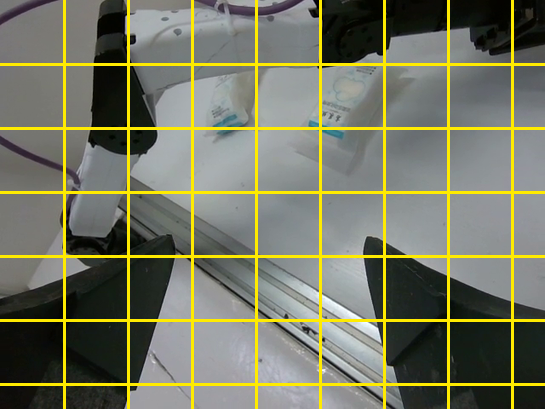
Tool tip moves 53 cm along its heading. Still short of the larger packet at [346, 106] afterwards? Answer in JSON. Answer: {"value": false}
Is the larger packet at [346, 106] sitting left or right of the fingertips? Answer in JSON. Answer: {"value": "right"}
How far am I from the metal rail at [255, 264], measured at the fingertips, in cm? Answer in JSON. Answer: {"value_cm": 34.7}
